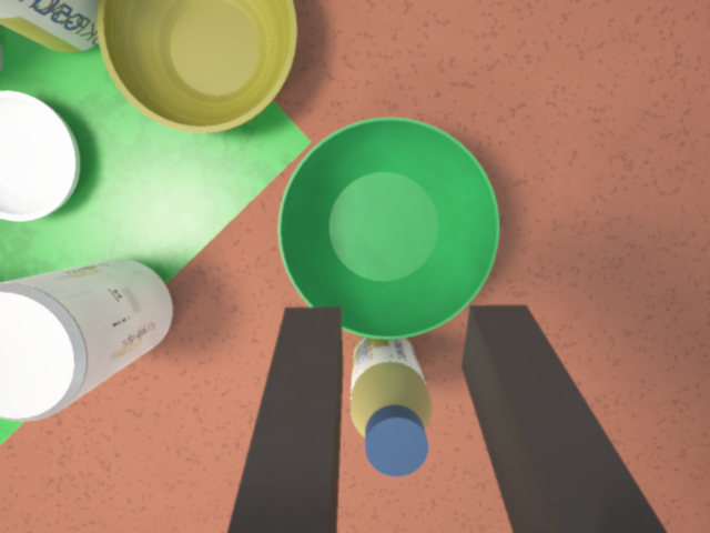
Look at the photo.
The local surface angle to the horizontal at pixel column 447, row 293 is 67°.
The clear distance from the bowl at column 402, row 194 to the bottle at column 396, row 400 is 0.8 cm.
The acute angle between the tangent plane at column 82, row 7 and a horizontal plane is 90°.
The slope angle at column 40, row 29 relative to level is 90°.
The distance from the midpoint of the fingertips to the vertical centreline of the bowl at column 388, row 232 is 1.5 cm.
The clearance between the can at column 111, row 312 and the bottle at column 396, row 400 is 13.8 cm.
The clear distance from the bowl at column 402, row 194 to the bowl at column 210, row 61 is 4.4 cm.
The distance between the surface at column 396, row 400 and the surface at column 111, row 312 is 16.9 cm.
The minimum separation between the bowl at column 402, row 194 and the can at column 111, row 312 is 10.0 cm.
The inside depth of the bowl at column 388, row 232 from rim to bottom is 5.4 cm.
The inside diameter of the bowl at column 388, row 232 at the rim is 12.9 cm.
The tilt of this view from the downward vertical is 8°.
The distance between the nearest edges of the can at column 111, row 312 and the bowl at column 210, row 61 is 10.0 cm.
